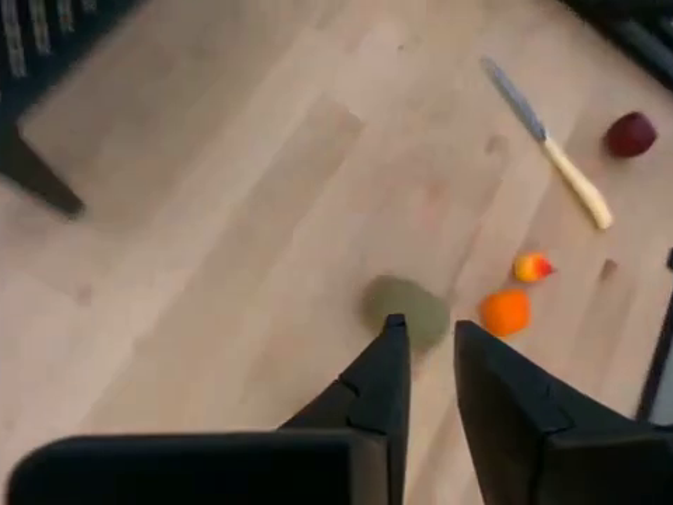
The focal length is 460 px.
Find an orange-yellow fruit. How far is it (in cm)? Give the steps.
Location: (533, 268)
Edge pixels: (515, 271), (548, 263)
Apparent span = sqrt((548 - 515)^2 + (271 - 263)^2) = 34 px
Real span: about 3.1 cm
Distance from the camera = focal length * real span / apparent span = 460 * 3.1 / 34 = 41.9 cm
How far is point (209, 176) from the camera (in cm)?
36.0
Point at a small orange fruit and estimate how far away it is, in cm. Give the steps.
Location: (505, 309)
Edge pixels: (483, 320), (531, 304)
Apparent span = sqrt((531 - 483)^2 + (320 - 304)^2) = 51 px
Real span: about 4.4 cm
Distance from the camera = focal length * real span / apparent span = 460 * 4.4 / 51 = 39.7 cm
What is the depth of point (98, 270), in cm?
32.1
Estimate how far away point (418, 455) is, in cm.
36.8
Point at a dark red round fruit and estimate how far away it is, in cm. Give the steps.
Location: (630, 138)
Edge pixels: (621, 117), (639, 153)
Apparent span = sqrt((639 - 621)^2 + (153 - 117)^2) = 40 px
Real span: about 4.4 cm
Distance from the camera = focal length * real span / apparent span = 460 * 4.4 / 40 = 50.6 cm
